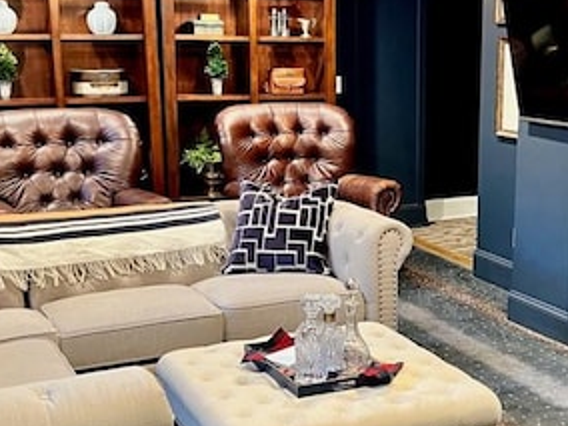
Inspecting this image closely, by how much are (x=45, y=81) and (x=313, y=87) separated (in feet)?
5.71

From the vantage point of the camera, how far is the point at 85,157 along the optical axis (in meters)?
5.16

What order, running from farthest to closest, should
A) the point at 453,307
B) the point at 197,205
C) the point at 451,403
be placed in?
the point at 453,307 → the point at 197,205 → the point at 451,403

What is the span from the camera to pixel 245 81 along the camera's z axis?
20.0 ft

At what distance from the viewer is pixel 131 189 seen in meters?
5.16

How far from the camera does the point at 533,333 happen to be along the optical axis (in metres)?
4.54

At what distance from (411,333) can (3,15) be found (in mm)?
2988

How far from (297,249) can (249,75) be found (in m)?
2.22

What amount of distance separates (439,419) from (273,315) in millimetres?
1196

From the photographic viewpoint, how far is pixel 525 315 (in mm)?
4640

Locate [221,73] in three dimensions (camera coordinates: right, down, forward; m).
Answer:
(-0.39, -0.90, 5.83)

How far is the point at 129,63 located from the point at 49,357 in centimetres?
310

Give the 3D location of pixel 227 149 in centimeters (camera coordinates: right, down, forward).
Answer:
(-33, -38, 543)

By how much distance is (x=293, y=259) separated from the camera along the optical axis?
4.06 metres

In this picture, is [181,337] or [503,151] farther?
[503,151]

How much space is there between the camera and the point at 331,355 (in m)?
2.77

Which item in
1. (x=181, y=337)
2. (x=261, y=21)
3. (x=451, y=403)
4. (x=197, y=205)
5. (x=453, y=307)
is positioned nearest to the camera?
(x=451, y=403)

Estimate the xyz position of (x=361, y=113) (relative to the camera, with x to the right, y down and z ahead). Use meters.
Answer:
(0.59, -0.75, 6.71)

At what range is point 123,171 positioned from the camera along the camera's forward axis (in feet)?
17.0

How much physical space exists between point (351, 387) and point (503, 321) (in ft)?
7.37

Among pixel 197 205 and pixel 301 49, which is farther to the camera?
pixel 301 49

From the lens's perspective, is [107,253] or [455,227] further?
[455,227]

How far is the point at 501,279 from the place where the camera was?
17.7ft
